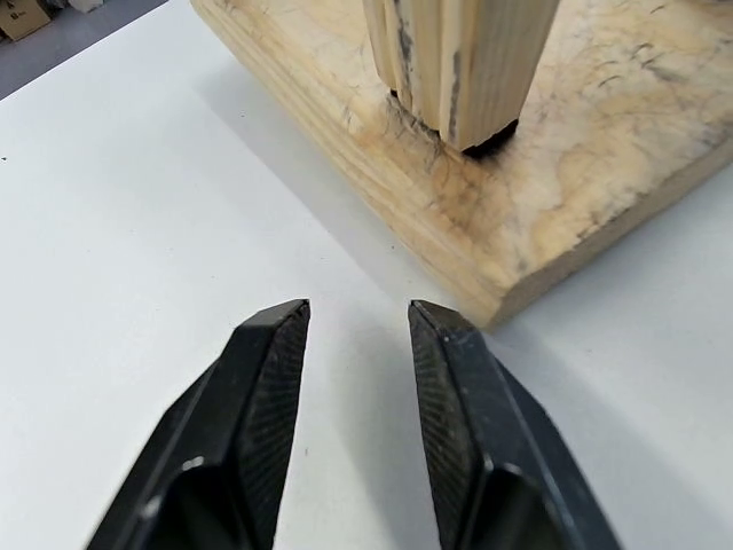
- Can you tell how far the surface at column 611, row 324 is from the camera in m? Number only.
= 0.107
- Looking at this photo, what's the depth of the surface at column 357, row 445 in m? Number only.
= 0.106
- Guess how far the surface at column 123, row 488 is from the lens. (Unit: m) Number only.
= 0.057
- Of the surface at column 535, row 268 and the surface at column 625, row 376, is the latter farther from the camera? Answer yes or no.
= yes
